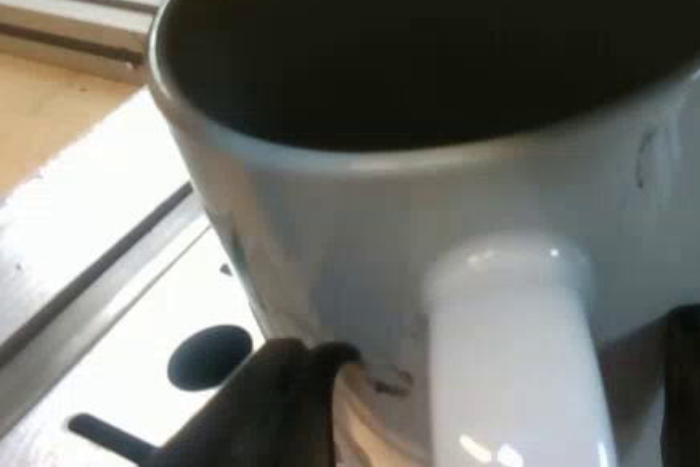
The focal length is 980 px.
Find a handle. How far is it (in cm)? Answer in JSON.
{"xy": [511, 320], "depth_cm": 8.9}
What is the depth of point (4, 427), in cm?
21.5
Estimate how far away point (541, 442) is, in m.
0.079
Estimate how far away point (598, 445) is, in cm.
8.0
